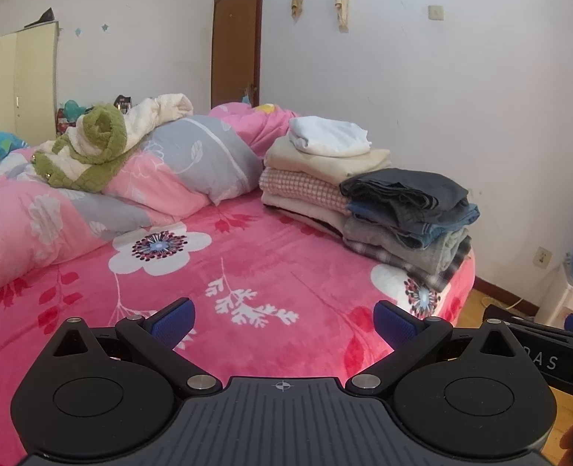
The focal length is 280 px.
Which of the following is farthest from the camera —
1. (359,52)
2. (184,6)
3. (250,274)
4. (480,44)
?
(184,6)

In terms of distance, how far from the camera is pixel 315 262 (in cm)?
54.1

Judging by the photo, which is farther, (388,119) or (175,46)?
(175,46)

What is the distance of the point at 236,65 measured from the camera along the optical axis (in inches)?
83.99

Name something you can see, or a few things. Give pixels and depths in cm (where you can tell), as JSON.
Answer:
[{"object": "pink flowered bed", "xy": [246, 259], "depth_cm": 54.5}, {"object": "cream wardrobe", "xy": [20, 81]}, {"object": "brown door", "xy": [236, 47], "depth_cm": 205.2}]

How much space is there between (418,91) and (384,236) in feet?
3.60

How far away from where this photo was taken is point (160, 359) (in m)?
0.07

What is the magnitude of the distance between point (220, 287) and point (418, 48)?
1.43 meters

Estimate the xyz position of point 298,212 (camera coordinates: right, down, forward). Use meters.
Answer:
(0.028, -0.050, 0.670)

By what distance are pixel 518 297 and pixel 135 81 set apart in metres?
3.20

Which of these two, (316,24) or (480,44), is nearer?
(480,44)

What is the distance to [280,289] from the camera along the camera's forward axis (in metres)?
0.46

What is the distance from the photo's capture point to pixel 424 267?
1.519 ft

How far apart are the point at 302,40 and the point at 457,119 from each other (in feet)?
3.81

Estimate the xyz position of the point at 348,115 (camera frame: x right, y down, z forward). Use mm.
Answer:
(366, -695, 1520)

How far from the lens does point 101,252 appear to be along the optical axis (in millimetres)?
536

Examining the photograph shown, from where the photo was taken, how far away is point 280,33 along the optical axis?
5.529 feet

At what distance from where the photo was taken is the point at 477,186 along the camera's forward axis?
1088mm
